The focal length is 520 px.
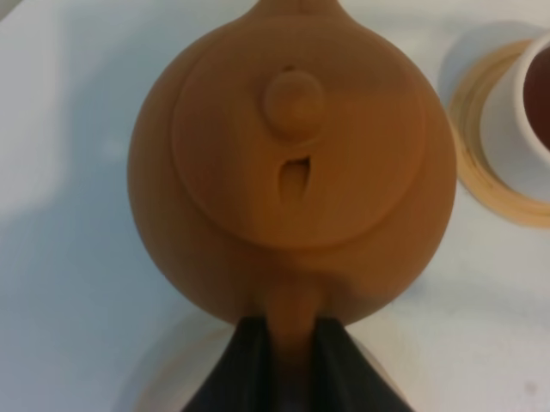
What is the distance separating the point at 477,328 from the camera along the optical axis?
0.634 ft

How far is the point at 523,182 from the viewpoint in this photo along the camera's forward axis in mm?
182

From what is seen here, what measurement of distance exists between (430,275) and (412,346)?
0.027 m

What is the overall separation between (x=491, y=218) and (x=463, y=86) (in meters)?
0.053

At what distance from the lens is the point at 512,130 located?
0.552 ft

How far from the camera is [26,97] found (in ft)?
0.723

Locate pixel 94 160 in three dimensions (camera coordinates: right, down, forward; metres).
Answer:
(-0.074, -0.018, 0.214)

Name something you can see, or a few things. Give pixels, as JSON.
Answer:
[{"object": "teapot", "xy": [292, 163]}]

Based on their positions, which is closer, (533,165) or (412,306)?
(533,165)

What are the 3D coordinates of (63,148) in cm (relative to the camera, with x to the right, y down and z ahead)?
(-8.7, -2.3, 21.6)

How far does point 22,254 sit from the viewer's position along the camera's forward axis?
21.1 cm

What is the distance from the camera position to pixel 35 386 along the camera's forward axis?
0.203 metres

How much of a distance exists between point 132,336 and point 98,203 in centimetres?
5.5

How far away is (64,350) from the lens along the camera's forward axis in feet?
0.669

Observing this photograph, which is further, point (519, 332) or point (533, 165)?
point (519, 332)

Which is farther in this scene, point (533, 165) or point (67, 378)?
point (67, 378)

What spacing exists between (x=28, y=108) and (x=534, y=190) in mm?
199

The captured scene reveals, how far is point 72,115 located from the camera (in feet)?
0.714
